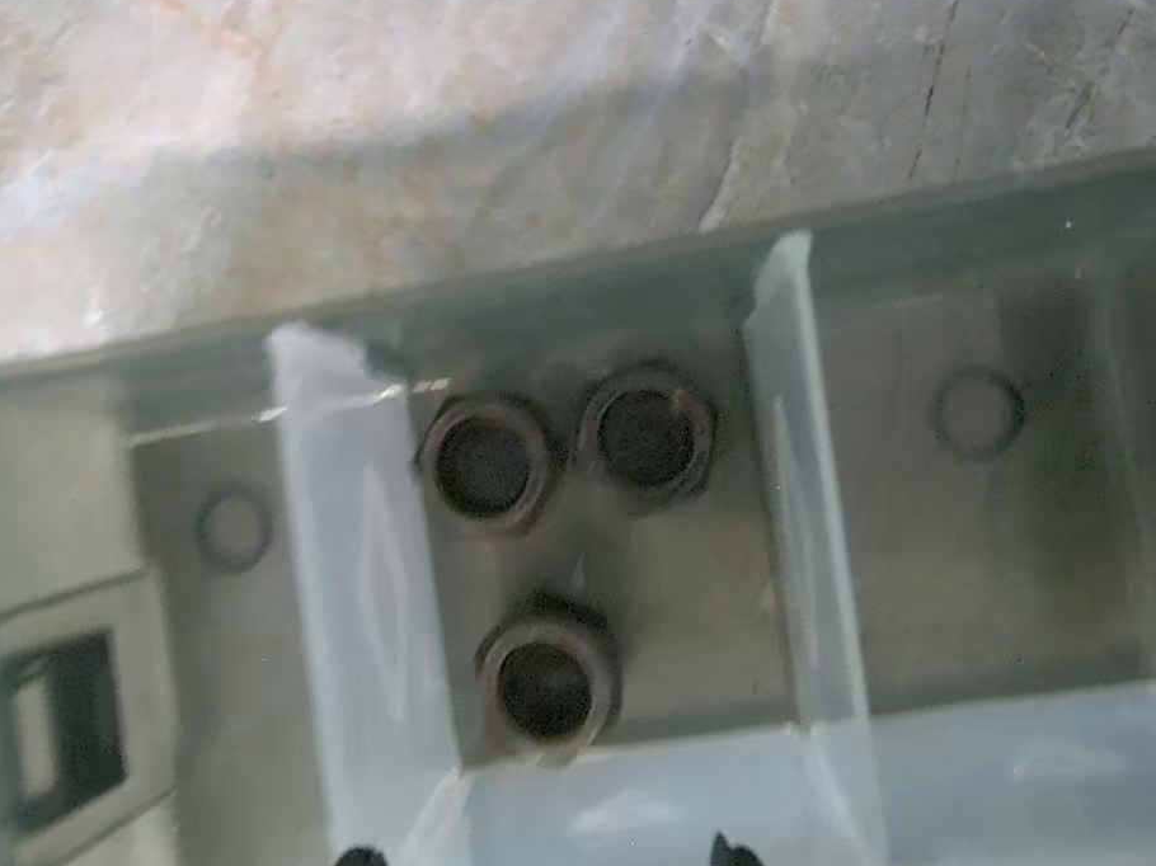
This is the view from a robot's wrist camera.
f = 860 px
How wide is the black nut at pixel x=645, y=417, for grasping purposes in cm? 2.3
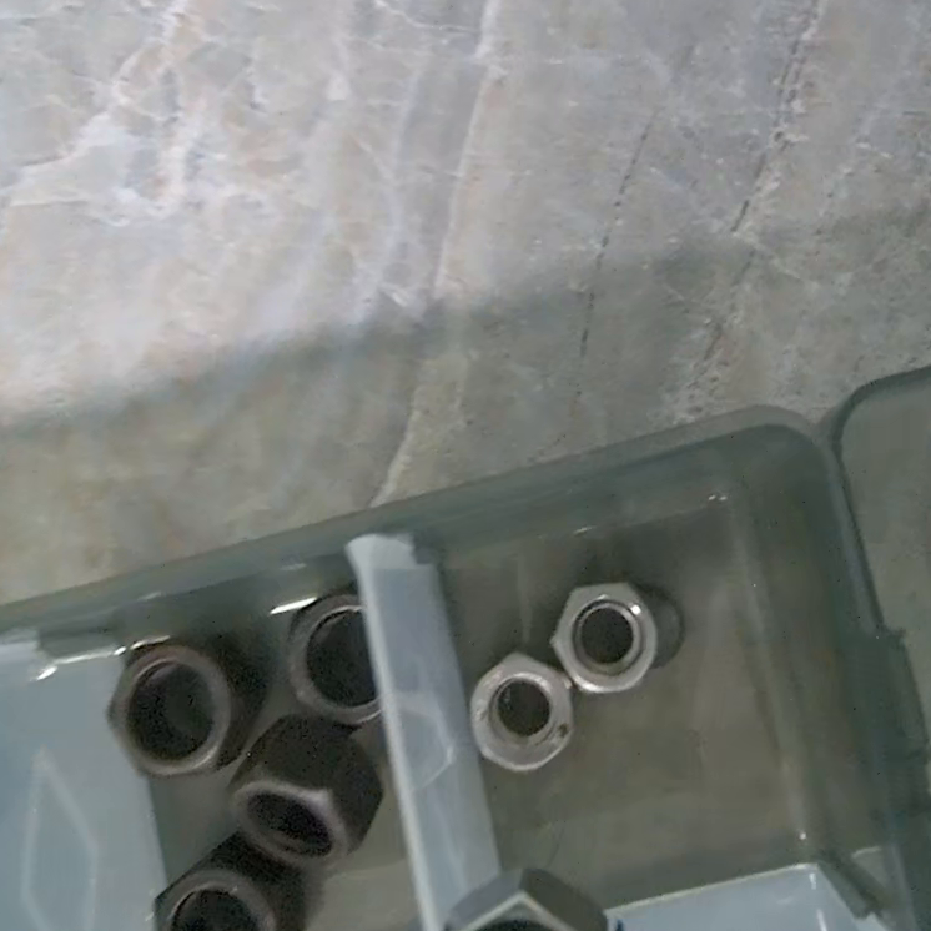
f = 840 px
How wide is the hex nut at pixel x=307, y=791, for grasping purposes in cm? 2.5
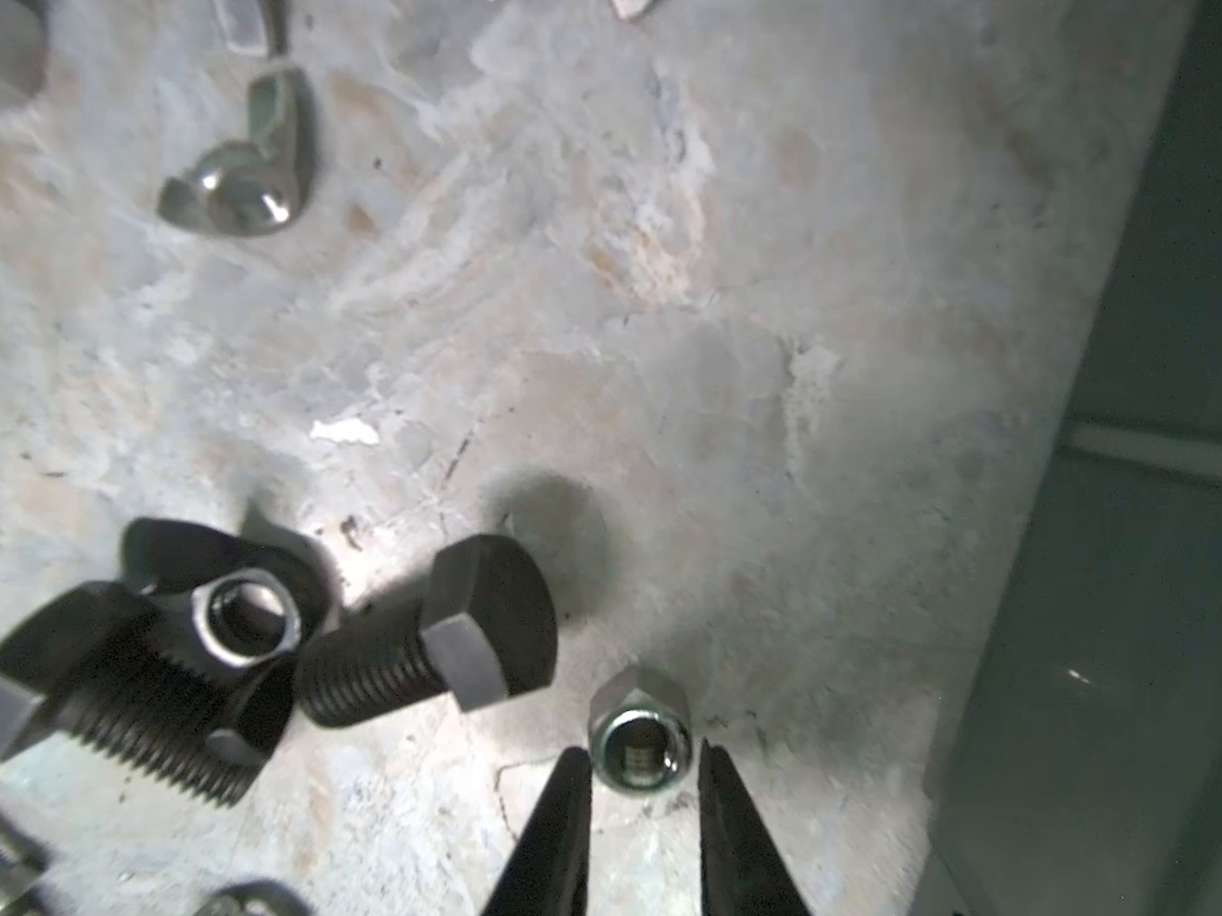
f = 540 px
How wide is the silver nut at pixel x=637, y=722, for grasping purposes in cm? 1.8
